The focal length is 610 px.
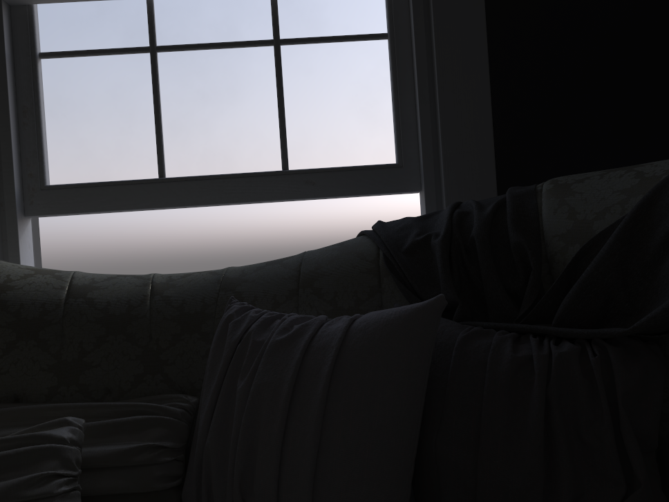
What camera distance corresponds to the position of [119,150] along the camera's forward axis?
2.14 m

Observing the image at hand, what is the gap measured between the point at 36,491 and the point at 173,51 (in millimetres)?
1553

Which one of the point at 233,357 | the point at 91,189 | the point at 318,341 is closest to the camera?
the point at 318,341

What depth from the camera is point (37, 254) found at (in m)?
2.46

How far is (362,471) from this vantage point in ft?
3.45

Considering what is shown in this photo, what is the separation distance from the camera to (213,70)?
7.05 feet

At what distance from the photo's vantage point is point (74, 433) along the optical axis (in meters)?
1.18

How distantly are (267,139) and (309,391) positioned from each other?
4.04 feet

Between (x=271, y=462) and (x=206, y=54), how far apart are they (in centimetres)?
154

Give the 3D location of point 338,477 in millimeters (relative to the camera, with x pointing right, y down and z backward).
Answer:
(8, 390, -1048)

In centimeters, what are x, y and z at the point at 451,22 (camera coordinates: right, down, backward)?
(39, -76, -206)

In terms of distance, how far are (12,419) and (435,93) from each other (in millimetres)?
1576

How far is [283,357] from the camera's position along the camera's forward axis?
1180mm

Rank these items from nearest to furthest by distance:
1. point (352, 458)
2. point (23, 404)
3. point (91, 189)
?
point (352, 458), point (23, 404), point (91, 189)

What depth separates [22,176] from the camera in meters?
2.10

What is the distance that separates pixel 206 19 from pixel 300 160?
23.2 inches

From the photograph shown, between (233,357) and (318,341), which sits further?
(233,357)

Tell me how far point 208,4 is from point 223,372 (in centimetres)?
144

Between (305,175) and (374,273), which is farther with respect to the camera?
(305,175)

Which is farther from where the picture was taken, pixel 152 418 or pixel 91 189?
pixel 91 189

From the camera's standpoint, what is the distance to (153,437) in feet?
4.23

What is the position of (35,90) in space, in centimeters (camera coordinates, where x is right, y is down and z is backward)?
(-102, -55, -211)

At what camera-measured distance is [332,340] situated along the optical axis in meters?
1.16
